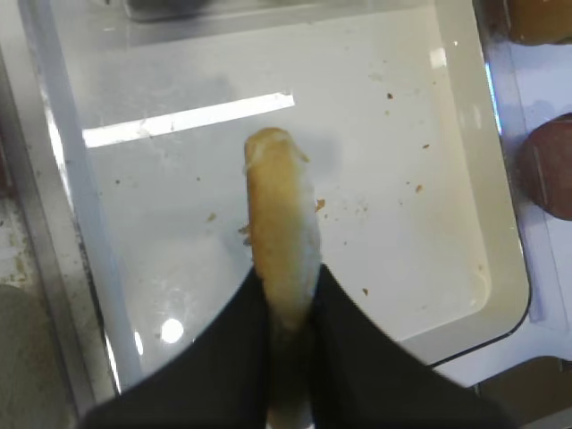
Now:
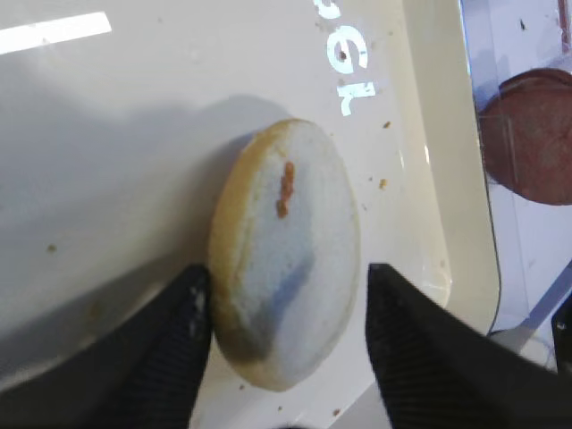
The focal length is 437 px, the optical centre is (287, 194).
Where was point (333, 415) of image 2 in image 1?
hidden
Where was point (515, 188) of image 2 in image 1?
[545, 207]
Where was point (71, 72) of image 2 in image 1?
[222, 95]
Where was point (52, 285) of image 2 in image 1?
[197, 197]
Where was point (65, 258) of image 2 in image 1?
[205, 185]
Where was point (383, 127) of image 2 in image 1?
[423, 147]
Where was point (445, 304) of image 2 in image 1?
[484, 303]
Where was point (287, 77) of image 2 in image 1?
[345, 107]
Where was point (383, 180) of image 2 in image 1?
[420, 186]
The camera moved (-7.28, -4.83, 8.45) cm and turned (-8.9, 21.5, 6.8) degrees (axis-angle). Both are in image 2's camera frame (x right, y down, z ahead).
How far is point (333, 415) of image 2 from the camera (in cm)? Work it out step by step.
Match in image 1: hidden, so can't triangulate
Depth by eye ≈ 20.3 cm
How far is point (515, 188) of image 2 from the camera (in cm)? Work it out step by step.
Match in image 1: (545, 207)
Lens distortion: small
Corrected for the turn = (545, 207) rotated by (8.9, -21.5, -6.8) degrees = (354, 123)
Parallax in x = 354 − 515 = -161 px
Pixels from centre = 354 − 287 = 67 px
Depth = (focal length × move right − pixels from centre × move ahead) ÷ parallax = (437 × (-7.28) − 67 × 8.45) ÷ (-161) = (-3181.36 − 566.15) ÷ (-161) = -3747.51 ÷ (-161) = 23.3 cm
